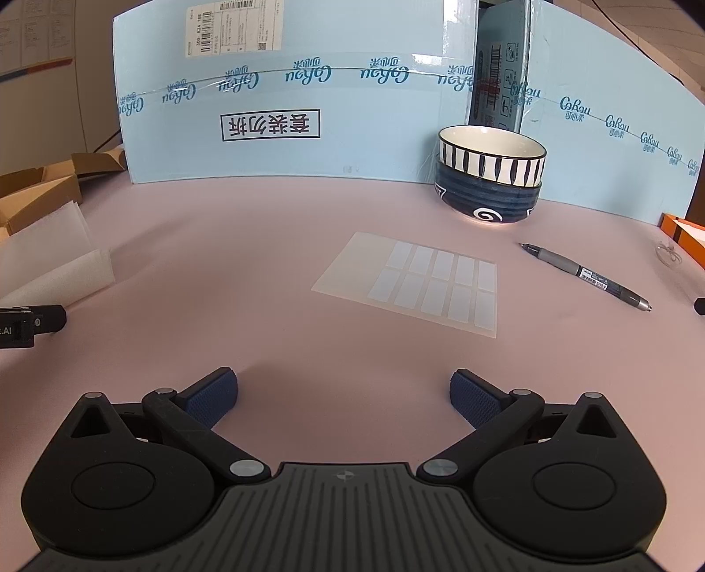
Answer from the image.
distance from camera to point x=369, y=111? 34cm
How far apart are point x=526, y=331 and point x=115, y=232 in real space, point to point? 38cm
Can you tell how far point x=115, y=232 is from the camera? 28cm
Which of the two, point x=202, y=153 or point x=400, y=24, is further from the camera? point x=202, y=153
